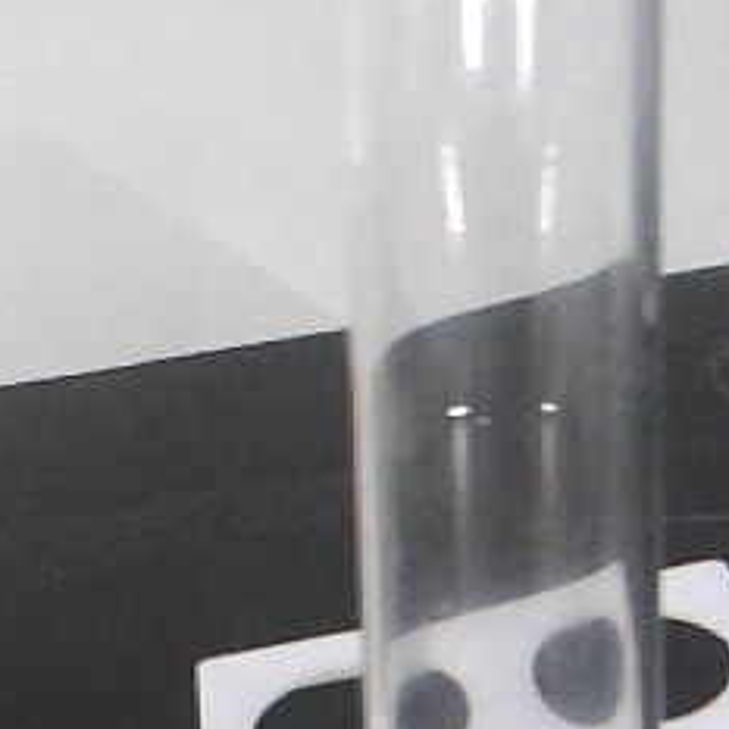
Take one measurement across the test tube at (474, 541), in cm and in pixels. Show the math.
Actual size ≈ 1.8 cm
Opposite edges: (361, 541), (652, 541)
Size in the image = 652 - 361 = 291 px
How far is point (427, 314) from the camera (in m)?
0.087
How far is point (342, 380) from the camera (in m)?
0.471
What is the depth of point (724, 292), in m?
0.502
